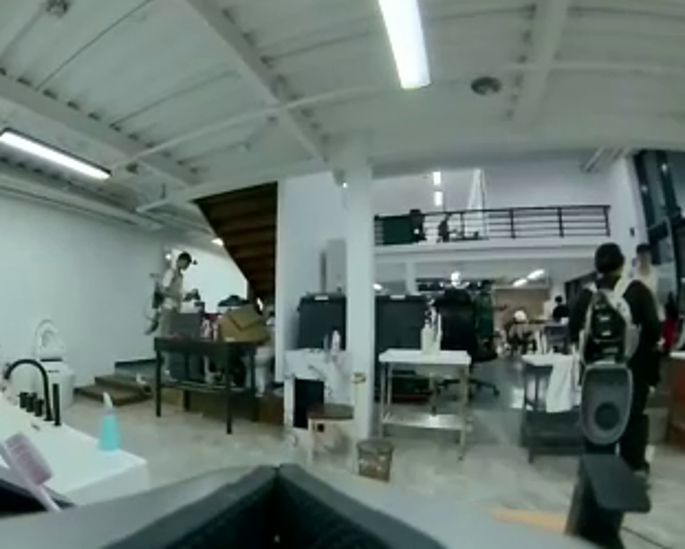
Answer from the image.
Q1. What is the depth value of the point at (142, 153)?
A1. 2.68 metres

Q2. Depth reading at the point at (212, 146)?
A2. 3.20 metres

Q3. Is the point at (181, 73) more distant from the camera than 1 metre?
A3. yes

